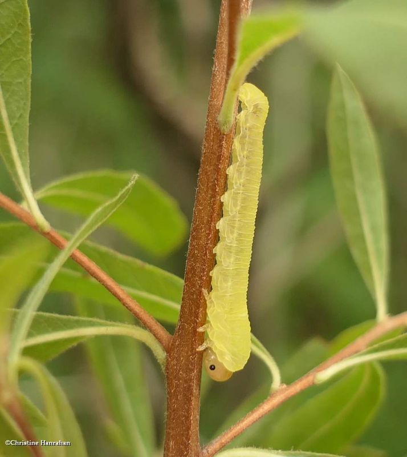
The depth of the spot at (229, 227) is 8.7 cm.
In this image, the depth of the green leaf near (359, 186) is roughly 8.3 cm.
Looking at the spot at (208, 233) and the spot at (255, 159), what sits nearer the lens is the spot at (208, 233).
The spot at (69, 197) lies at roughly 8.5 cm from the camera.
